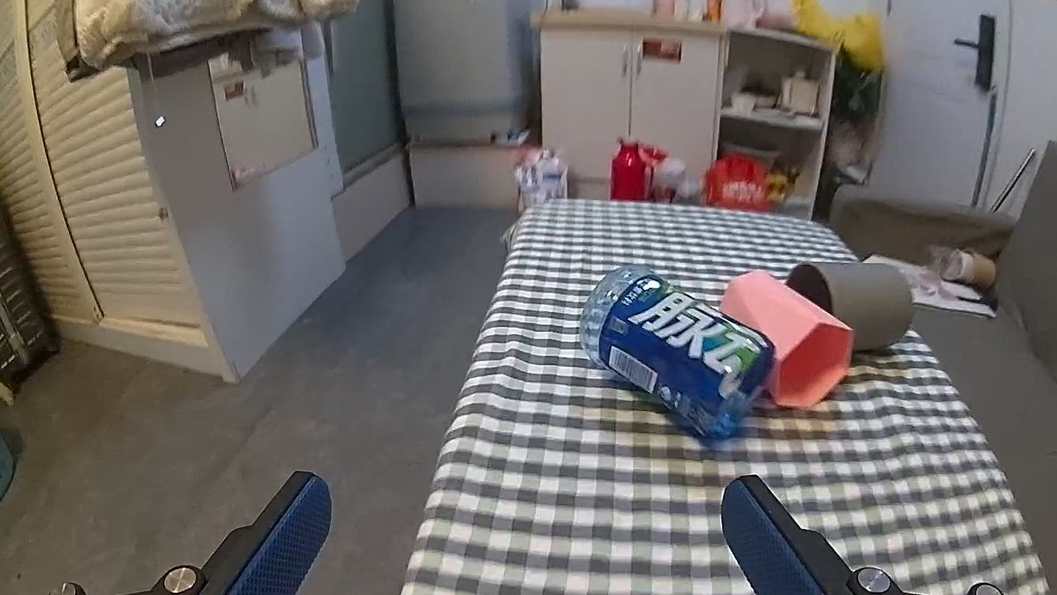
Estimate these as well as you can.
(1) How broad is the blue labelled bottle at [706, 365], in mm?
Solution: approx. 61 mm
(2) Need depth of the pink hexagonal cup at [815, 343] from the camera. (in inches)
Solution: approx. 10.3 in
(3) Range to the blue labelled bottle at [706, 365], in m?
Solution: approx. 0.241 m
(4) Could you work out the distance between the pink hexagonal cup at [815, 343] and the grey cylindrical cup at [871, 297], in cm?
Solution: approx. 8.8 cm
